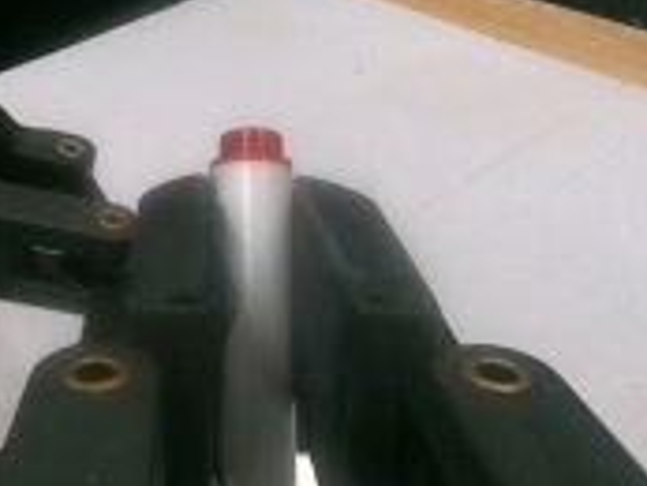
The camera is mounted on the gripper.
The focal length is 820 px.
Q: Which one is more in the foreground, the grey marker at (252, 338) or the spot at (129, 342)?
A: Pretty sure it's the spot at (129, 342).
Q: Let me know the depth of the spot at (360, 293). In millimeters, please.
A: Depth: 82 mm.
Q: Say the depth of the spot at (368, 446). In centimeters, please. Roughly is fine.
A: Its depth is about 8 cm.
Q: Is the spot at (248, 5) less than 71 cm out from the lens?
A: Yes.
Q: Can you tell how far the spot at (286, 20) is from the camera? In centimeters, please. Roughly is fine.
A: 52 cm, roughly.
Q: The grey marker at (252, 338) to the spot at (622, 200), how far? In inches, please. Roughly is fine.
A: approx 12 in
